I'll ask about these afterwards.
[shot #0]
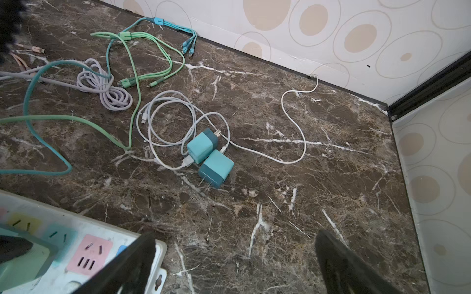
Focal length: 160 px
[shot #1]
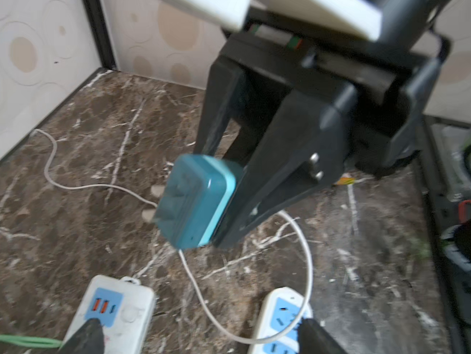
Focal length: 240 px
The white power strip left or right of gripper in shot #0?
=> Left.
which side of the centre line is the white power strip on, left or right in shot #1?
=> Left.
